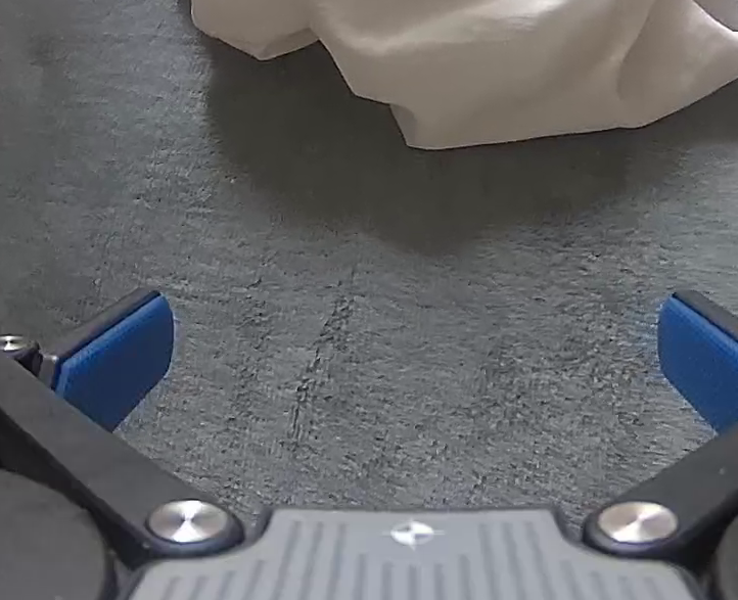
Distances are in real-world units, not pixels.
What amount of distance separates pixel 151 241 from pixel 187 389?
0.243 ft

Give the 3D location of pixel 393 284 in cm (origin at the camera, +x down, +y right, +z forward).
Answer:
(-0.6, 1.0, 31.8)

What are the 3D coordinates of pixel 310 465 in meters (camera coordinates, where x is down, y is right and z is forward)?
(0.063, -0.022, 0.287)

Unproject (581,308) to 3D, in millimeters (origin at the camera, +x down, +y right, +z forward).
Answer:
(5, 87, 307)

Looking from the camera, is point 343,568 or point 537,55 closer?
point 343,568

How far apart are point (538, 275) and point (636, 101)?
0.318 ft

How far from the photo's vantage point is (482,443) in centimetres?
28.6

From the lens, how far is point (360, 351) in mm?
306

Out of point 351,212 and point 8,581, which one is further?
point 351,212

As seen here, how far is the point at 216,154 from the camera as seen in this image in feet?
1.163

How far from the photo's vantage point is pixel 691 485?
70 millimetres

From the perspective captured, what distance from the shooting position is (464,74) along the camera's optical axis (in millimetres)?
316

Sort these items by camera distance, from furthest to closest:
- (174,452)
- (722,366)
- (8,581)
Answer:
(174,452) > (722,366) > (8,581)

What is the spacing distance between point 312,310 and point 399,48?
11.9 cm

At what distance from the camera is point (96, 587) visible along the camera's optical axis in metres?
0.059

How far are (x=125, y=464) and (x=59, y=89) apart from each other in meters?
0.364

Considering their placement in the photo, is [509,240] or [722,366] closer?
[722,366]

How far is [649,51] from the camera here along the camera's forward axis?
13.08 inches

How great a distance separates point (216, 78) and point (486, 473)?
23.6 centimetres

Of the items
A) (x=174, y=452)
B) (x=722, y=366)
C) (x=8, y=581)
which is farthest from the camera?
(x=174, y=452)

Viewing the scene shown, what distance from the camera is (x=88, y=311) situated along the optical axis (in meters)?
0.322

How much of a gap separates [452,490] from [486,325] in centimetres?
6.9

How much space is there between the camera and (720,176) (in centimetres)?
32.7
